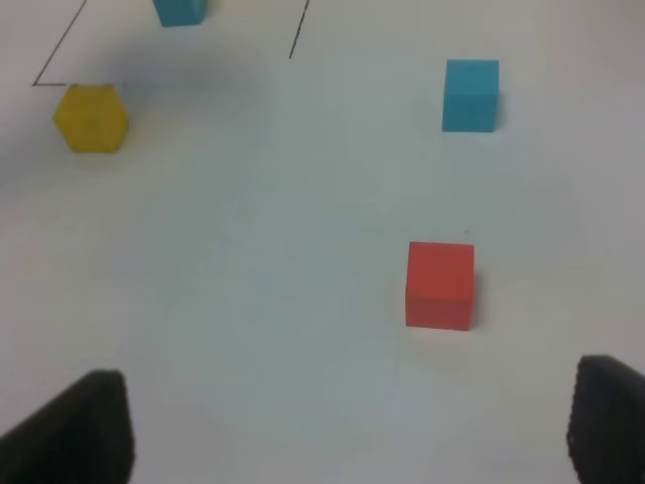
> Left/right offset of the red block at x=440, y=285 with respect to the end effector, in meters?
right: 0.075
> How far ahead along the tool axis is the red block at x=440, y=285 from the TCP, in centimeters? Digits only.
23.0
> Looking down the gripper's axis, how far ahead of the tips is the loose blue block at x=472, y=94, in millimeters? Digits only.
372
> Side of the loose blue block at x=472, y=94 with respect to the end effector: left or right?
right
